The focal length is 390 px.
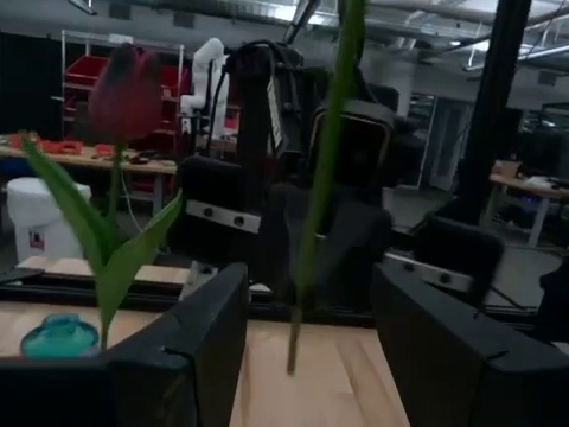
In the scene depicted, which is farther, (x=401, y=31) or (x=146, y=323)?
(x=401, y=31)

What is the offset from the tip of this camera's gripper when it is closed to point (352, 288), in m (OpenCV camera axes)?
(0.027, 0.019, 0.091)

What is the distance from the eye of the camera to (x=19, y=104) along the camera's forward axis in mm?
3417

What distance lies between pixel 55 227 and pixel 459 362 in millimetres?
2485

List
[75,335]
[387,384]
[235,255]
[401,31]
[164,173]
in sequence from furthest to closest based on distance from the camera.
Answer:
[401,31] > [164,173] > [387,384] > [75,335] > [235,255]

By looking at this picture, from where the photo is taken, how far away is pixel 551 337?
685 millimetres

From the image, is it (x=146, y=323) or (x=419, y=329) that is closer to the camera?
(x=419, y=329)

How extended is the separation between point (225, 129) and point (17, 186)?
122.4 centimetres

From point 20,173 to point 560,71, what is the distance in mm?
5596

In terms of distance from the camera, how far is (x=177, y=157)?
3061mm

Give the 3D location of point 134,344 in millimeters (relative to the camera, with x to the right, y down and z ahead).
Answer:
(-24, 21, 61)

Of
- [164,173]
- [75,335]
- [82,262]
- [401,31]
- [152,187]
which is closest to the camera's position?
[75,335]

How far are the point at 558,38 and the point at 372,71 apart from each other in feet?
6.90

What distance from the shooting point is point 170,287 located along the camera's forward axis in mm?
649

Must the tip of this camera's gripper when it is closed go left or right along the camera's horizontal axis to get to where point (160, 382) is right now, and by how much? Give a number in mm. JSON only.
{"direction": "left", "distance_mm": 24}

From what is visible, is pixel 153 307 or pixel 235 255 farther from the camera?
pixel 153 307

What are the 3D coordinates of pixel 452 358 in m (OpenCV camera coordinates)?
(0.029, 0.026, 0.067)

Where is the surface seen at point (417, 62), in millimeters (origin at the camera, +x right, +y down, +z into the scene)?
(1542, -1752, 4461)

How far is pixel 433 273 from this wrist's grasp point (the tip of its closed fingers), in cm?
12.2

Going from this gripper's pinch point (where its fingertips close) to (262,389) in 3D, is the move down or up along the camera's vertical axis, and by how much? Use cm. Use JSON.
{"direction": "down", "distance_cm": 19.3}

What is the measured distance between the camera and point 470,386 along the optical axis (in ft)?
0.20

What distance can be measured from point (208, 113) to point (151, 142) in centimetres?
111.4

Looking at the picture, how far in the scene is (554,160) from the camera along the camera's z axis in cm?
470.5

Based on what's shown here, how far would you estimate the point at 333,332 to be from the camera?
0.61 m

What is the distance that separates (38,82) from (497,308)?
13.214 feet

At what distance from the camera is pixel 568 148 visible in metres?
4.67

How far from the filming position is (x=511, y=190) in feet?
15.28
